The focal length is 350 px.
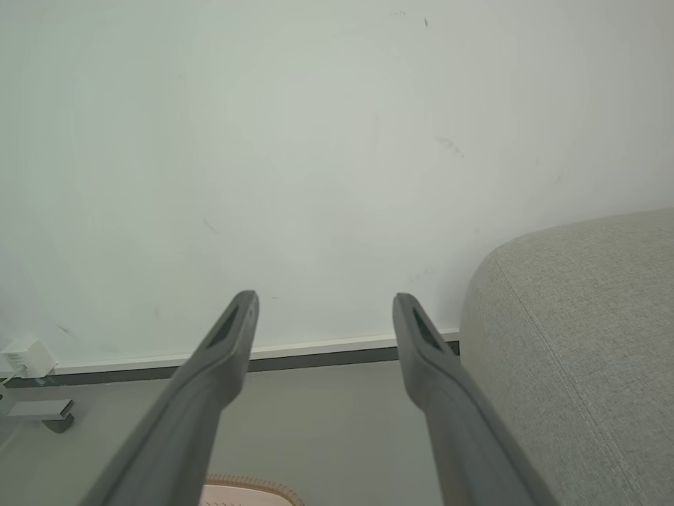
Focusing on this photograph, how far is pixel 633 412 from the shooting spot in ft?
0.697

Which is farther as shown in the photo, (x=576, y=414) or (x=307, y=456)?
(x=307, y=456)

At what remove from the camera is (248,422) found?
668 mm

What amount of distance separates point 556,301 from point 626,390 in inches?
4.17

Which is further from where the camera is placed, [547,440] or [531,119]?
[531,119]

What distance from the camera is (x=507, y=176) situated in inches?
21.31

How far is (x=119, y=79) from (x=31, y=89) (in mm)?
165

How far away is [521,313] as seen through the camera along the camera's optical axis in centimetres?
34.1

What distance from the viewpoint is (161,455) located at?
57 mm

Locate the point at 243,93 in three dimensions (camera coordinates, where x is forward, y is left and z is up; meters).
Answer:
(0.520, 0.140, 0.236)

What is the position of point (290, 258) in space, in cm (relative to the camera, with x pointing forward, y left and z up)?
(64.2, 9.0, -1.0)

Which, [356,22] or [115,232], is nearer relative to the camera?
[356,22]

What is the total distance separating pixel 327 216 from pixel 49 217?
54.8 cm

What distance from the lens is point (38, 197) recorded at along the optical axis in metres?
0.627

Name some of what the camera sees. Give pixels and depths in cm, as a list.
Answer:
- sofa [639,330]: 25.5 cm

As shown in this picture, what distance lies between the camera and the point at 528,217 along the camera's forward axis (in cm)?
56.7

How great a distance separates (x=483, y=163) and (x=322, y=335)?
44.7 cm

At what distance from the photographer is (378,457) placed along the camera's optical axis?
54.8cm
